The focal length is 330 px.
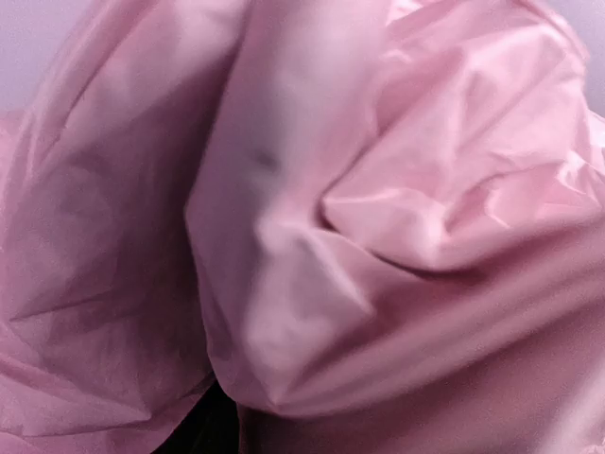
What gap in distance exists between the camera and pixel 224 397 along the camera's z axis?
0.08 metres
